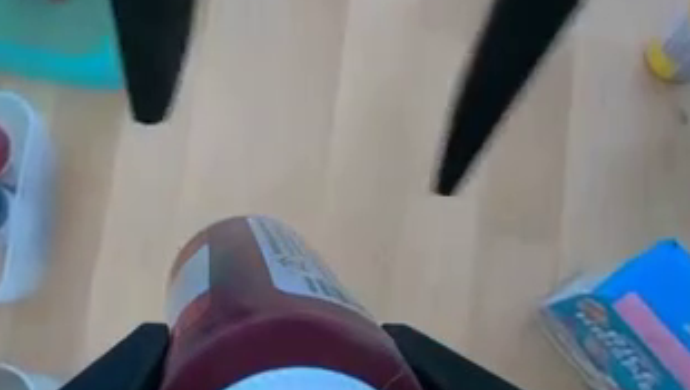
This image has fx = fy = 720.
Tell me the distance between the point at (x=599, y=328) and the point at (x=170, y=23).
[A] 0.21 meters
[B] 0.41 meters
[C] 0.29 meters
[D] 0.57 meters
C

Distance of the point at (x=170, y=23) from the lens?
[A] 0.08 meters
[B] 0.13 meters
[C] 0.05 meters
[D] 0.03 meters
B

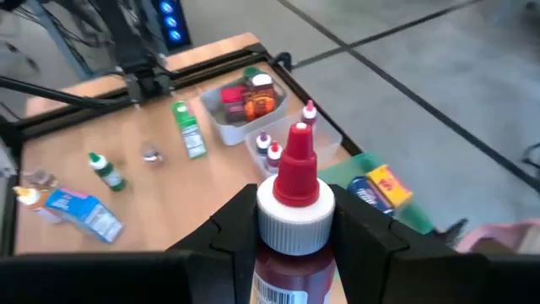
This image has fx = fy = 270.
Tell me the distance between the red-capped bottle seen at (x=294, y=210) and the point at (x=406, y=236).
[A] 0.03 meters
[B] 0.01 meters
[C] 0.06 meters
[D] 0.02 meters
A

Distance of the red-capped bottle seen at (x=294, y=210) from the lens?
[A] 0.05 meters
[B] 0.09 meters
B

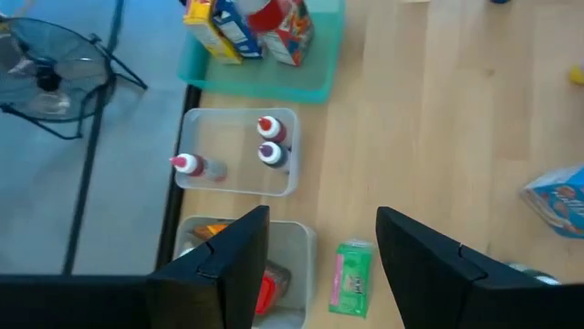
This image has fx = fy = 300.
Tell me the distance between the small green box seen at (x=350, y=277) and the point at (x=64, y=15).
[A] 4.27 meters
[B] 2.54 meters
B

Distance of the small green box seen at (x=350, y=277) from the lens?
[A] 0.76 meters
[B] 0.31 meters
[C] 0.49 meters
B

